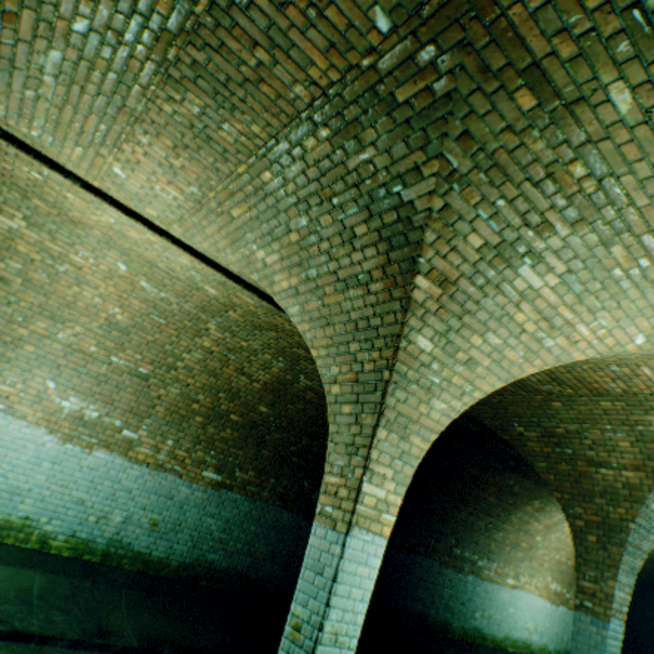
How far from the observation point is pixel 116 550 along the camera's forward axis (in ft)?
23.3

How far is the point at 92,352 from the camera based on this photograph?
7109 mm

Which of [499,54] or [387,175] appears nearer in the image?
[499,54]

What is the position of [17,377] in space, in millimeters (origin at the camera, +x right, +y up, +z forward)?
(-4458, -749, 6621)

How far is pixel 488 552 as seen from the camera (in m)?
12.6

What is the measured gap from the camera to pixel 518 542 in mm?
13243

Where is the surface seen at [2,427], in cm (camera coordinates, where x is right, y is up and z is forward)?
(-460, -145, 645)

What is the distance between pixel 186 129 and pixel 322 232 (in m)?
1.36

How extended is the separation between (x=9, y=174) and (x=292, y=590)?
828 cm

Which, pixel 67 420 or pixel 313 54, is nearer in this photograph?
pixel 313 54

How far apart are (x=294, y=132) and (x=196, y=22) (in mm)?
898

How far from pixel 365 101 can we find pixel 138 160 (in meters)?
2.43

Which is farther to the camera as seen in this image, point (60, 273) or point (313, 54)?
point (60, 273)

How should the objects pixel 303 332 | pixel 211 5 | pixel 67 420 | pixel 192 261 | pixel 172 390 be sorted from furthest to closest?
pixel 172 390 > pixel 67 420 > pixel 192 261 > pixel 303 332 > pixel 211 5

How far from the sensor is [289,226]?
14.4 feet

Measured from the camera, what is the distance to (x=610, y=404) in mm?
6064

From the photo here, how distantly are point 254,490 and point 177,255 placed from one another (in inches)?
192

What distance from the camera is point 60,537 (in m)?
6.66

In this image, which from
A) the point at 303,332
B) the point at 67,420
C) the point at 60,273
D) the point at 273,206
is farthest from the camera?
the point at 67,420

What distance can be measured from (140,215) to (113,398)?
3309mm

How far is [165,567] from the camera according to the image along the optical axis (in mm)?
7504

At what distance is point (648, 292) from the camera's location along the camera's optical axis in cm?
395

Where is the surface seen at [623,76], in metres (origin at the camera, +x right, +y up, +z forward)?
(1.45, 1.21, 2.52)
